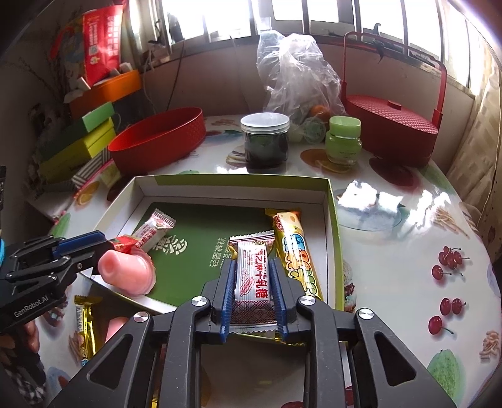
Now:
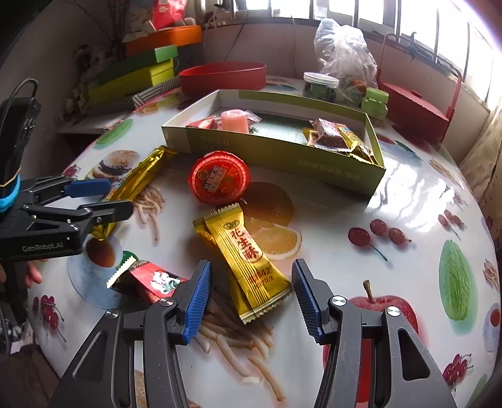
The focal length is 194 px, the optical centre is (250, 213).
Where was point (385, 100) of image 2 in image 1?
[356, 133]
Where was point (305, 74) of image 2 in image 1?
[243, 123]
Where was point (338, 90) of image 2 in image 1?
[291, 130]
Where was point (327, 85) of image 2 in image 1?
[273, 132]
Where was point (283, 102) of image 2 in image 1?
[211, 184]
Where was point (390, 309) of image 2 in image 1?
on the gripper
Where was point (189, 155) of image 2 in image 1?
[111, 295]
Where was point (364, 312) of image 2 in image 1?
on the gripper
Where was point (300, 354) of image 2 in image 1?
out of view
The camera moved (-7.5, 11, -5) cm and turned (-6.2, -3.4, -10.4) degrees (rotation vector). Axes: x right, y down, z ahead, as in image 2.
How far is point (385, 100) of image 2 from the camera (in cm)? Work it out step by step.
In image 1: (356, 133)
Lens distortion: too large to triangulate
Depth ≈ 25.5 cm
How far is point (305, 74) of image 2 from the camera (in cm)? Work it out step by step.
In image 1: (243, 123)
Lens distortion: too large to triangulate
Depth ≈ 28.7 cm
